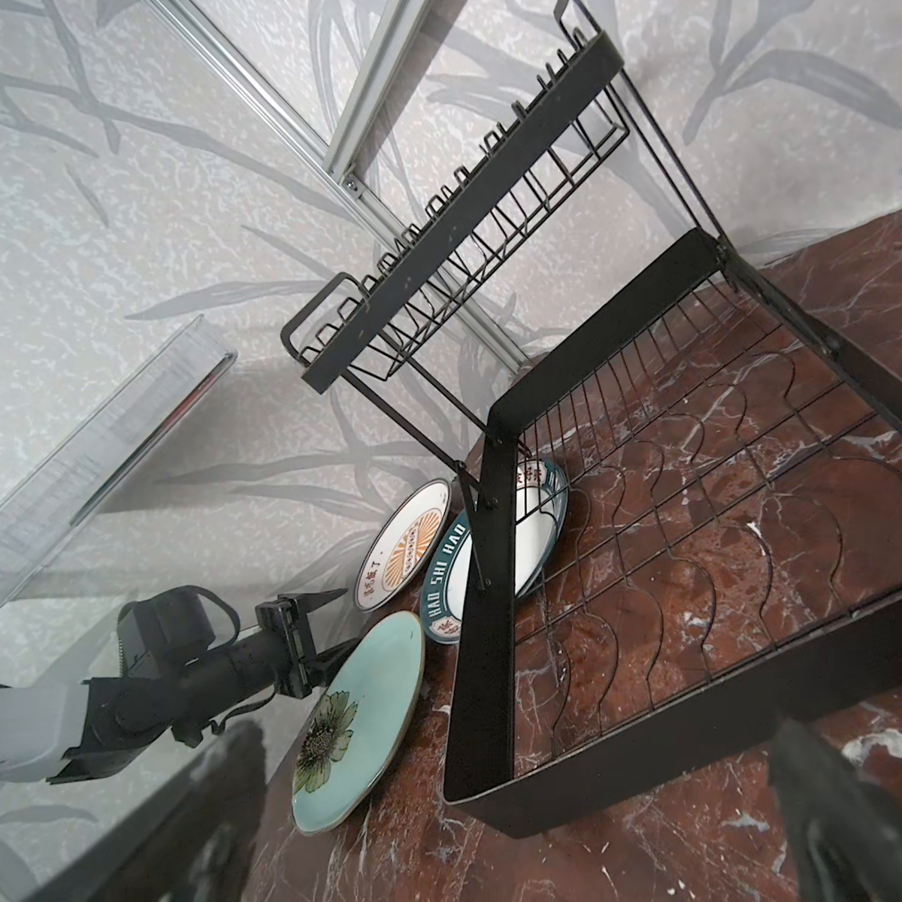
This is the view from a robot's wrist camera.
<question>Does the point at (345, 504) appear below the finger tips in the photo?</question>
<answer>no</answer>
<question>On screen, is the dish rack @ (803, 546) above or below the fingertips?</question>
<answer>above</answer>
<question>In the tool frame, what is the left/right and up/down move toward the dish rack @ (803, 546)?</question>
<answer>16.4 cm to the right, 8.6 cm down</answer>
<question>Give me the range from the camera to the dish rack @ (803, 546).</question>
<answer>29.1 cm</answer>
